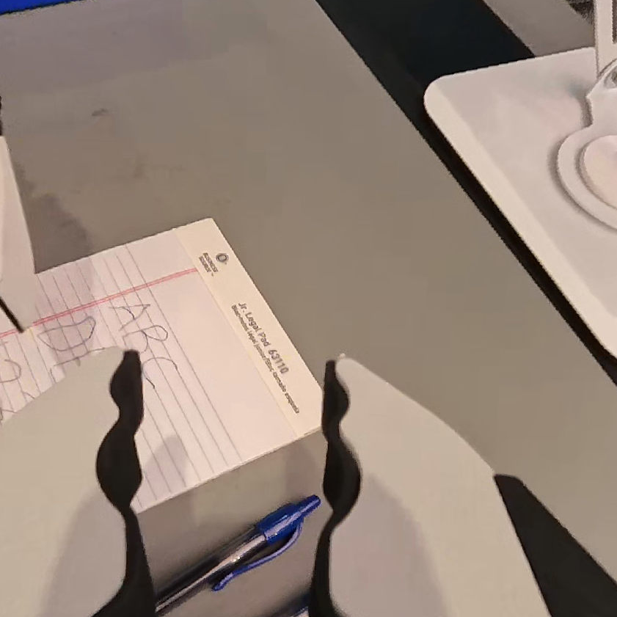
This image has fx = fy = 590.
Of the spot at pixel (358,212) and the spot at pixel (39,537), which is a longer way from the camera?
the spot at pixel (358,212)
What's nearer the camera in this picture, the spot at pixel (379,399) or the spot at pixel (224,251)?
the spot at pixel (379,399)
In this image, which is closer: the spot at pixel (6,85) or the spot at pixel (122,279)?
the spot at pixel (122,279)
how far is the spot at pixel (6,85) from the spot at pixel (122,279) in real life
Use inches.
6.1 inches
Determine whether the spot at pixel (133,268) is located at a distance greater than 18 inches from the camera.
nope
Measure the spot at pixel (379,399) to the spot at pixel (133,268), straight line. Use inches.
8.1 inches
